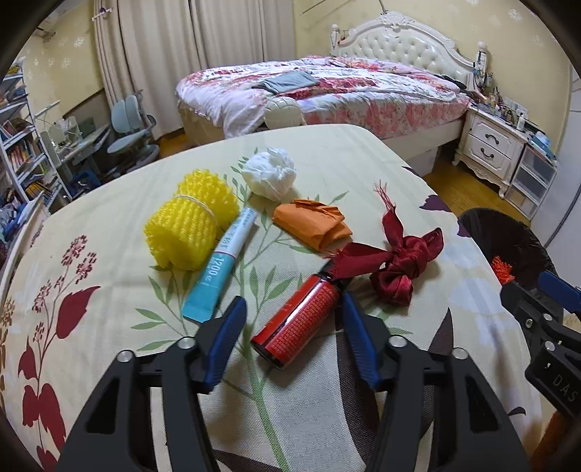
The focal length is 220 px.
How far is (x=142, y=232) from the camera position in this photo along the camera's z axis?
0.19 m

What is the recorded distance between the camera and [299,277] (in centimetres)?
14.6

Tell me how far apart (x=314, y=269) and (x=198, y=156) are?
250 millimetres

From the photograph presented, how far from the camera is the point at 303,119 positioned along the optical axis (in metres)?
0.52

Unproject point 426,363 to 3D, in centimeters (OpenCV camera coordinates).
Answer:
(5.1, 4.5, 6.4)

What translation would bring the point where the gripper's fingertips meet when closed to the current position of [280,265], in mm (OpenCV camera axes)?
(-8, -20, 22)

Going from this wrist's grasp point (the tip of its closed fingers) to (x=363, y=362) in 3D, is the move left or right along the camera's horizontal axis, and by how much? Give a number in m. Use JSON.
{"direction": "right", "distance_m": 0.029}

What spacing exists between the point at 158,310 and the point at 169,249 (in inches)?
1.78

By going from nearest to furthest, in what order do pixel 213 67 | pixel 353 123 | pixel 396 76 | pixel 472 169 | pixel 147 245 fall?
pixel 147 245 → pixel 353 123 → pixel 396 76 → pixel 472 169 → pixel 213 67

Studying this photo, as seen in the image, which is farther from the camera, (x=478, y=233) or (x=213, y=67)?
(x=213, y=67)

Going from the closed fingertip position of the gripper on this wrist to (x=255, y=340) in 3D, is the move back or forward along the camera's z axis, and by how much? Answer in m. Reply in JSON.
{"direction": "back", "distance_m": 0.030}

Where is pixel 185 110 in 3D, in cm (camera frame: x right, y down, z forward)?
(-87.3, -109.5, 144.4)

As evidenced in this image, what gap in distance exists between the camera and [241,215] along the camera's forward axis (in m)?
0.17

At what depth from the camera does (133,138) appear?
154.8 centimetres

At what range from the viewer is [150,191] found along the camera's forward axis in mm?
242

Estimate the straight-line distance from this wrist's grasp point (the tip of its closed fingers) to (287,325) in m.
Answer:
0.03

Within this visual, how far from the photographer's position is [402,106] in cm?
70.7

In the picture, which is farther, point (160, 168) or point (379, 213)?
point (160, 168)

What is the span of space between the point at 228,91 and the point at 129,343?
84.2 cm

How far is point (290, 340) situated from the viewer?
100mm

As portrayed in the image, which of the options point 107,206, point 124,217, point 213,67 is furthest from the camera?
point 213,67

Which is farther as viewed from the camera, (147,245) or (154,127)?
(154,127)

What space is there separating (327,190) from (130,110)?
244.1cm

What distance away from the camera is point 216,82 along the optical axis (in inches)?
37.47

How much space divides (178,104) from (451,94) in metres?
2.16

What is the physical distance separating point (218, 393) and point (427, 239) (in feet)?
0.53

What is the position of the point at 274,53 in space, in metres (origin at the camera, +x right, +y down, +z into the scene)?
(-0.235, -2.544, 2.170)
